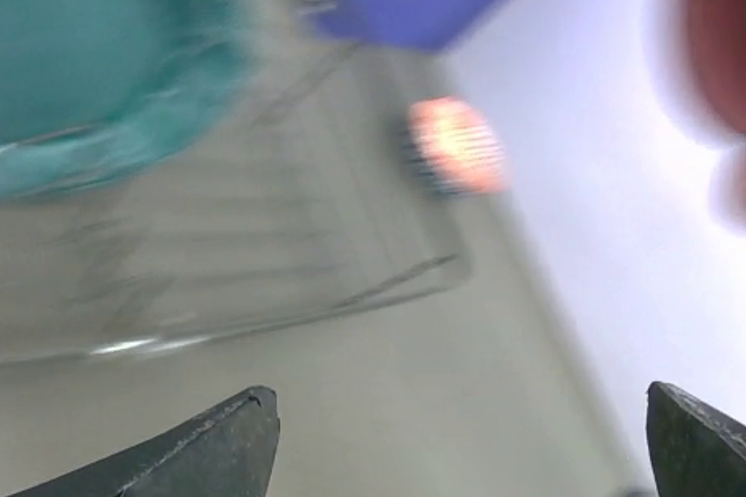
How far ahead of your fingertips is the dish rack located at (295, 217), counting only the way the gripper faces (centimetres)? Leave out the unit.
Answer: 33.4
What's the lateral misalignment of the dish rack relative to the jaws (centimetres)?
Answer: left: 14.1
